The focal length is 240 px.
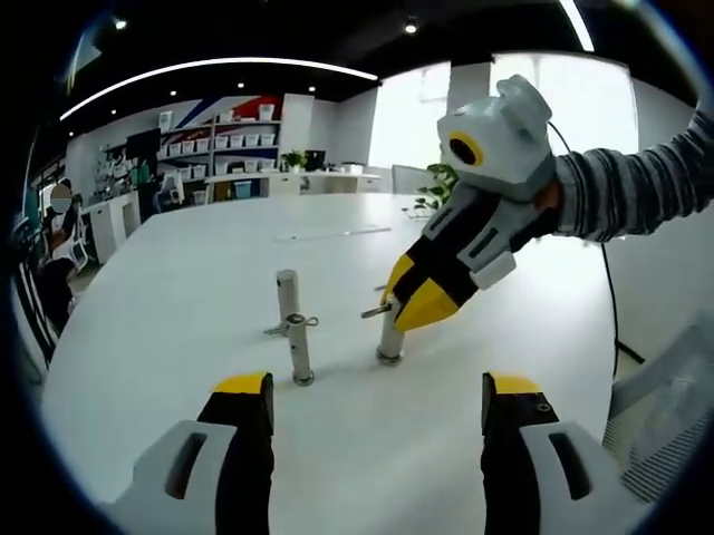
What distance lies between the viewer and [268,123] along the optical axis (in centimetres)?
400.9

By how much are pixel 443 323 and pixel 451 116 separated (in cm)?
21.7

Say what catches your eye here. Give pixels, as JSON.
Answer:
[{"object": "cotter pin", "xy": [376, 311]}]

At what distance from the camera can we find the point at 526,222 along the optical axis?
129 mm

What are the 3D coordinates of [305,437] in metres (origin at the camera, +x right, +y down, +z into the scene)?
(-0.045, 0.111, 0.127)

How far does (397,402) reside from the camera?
0.539 feet

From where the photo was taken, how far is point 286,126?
4.368m

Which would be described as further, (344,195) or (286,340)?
(344,195)

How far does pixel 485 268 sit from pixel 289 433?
17.2cm

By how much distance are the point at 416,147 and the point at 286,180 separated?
2012 mm

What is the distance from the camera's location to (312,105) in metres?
4.501

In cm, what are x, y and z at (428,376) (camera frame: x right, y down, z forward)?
(5.0, 9.1, 19.2)

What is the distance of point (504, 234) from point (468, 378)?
0.133 metres

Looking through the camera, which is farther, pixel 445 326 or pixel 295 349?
pixel 445 326

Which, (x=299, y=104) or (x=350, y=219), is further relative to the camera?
(x=299, y=104)

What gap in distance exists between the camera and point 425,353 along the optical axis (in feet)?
0.715

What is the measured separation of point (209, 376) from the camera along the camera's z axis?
15.3 centimetres

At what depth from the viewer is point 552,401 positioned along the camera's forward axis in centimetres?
15.4
